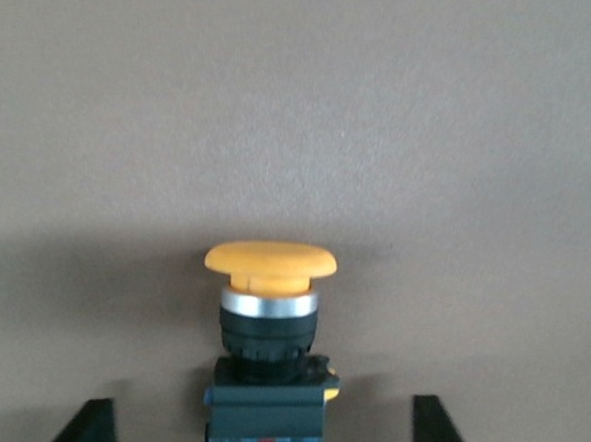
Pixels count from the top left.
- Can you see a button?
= Yep
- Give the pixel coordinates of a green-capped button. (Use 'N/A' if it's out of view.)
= N/A
